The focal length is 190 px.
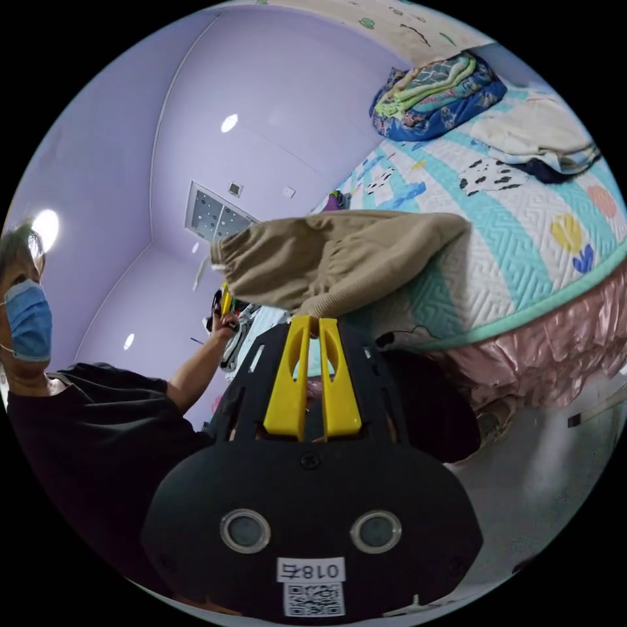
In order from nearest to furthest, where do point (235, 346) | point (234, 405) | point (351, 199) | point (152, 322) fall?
point (234, 405) < point (351, 199) < point (235, 346) < point (152, 322)

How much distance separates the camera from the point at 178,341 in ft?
8.392

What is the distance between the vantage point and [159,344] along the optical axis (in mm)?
2352

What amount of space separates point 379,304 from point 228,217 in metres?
2.462

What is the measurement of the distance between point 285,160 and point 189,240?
211.5 centimetres

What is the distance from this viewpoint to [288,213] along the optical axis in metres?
1.844

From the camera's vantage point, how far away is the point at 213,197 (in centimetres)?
178.0

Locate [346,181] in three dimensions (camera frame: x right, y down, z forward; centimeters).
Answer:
(27.3, -112.0, 123.2)

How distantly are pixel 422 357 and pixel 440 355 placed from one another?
0.029 meters

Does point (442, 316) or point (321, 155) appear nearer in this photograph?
point (442, 316)

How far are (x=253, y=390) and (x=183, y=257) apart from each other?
3.882 metres

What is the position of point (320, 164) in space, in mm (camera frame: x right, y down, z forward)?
(69, -1395, 1309)

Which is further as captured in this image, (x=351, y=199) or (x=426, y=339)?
(x=351, y=199)

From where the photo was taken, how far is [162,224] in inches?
87.70

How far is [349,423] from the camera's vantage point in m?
0.061

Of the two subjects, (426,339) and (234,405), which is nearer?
(234,405)

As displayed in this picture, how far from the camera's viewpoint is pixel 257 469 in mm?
42

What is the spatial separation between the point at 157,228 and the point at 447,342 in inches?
155.43

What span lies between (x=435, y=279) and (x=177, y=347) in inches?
131.55

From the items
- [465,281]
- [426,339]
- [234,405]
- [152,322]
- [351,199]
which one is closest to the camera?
[234,405]

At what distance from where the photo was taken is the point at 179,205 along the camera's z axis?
1.903 m

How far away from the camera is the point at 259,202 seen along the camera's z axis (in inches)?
69.89

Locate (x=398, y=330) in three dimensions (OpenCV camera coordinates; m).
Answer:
(0.133, 0.015, 0.268)
